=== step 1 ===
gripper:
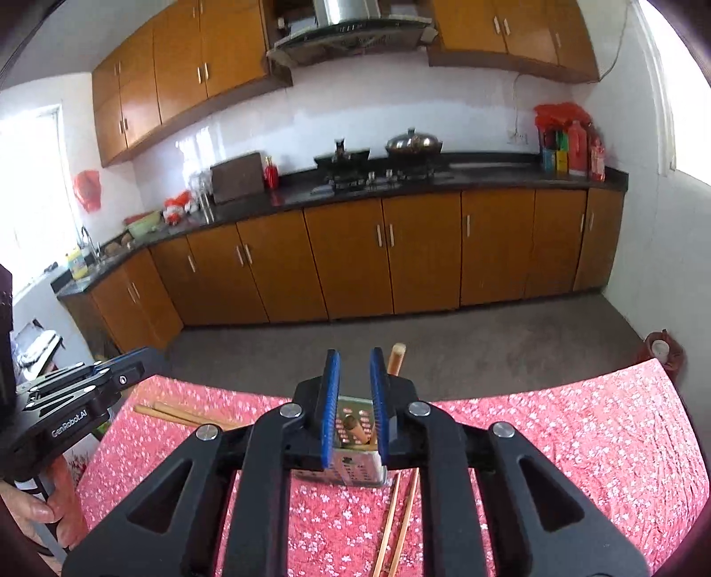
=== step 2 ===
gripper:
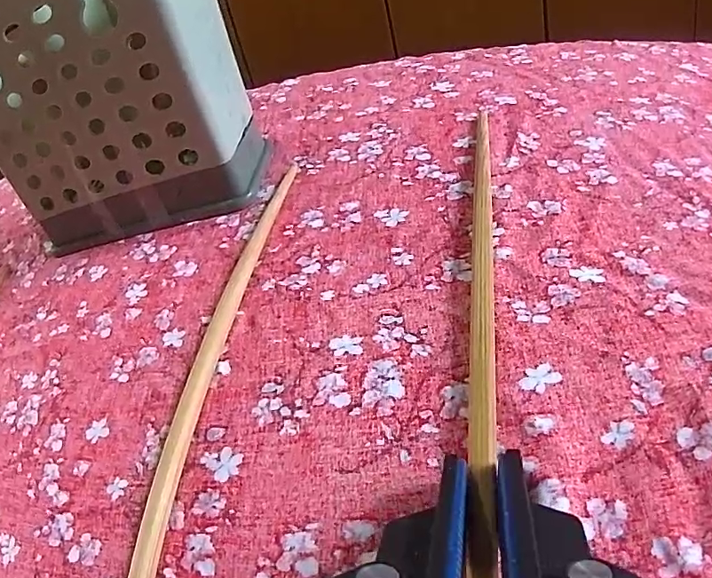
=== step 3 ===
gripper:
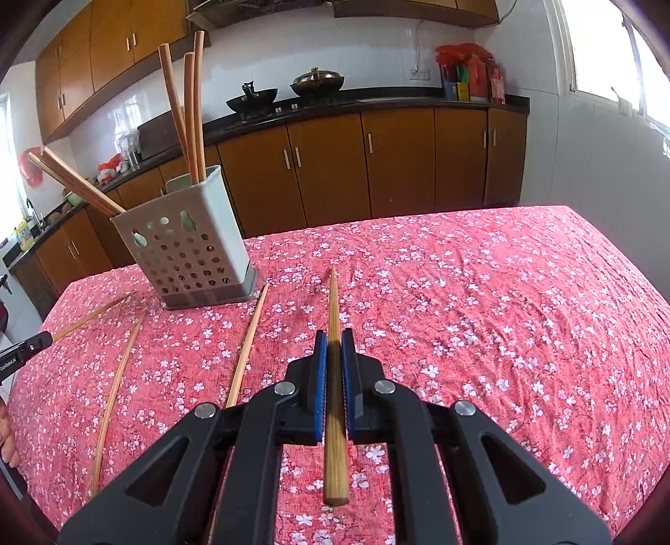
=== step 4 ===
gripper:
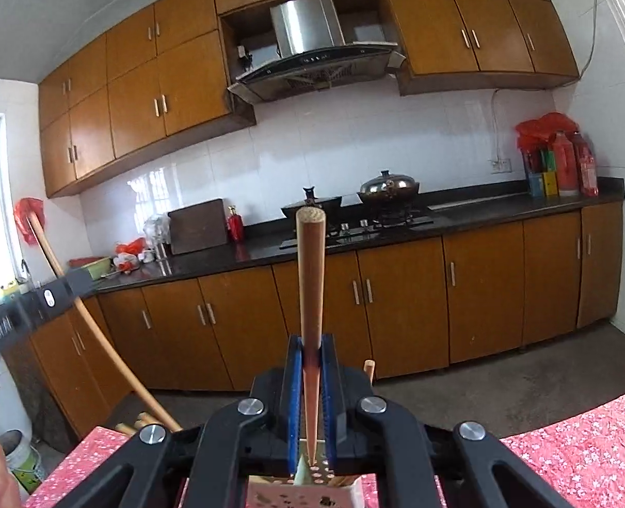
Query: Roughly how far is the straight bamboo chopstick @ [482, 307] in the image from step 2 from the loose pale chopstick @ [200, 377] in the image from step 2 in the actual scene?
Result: 0.09 m
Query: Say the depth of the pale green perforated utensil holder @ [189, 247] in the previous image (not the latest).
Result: 0.23 m
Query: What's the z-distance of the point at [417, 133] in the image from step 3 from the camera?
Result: 1.22 m
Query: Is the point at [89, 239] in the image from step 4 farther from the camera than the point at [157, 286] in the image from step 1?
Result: yes
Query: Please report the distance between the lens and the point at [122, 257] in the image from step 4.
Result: 1.95 m
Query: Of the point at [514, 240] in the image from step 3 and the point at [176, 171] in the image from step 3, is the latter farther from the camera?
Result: yes
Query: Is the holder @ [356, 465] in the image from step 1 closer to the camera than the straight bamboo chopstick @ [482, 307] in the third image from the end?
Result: no
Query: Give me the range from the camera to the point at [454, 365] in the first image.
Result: 1.22 m
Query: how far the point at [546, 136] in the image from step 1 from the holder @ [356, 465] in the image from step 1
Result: 2.02 m
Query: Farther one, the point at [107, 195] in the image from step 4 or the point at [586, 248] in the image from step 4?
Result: the point at [107, 195] in the image from step 4
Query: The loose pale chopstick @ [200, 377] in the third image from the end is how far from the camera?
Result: 0.17 m
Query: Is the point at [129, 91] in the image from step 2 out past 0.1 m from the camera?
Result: yes
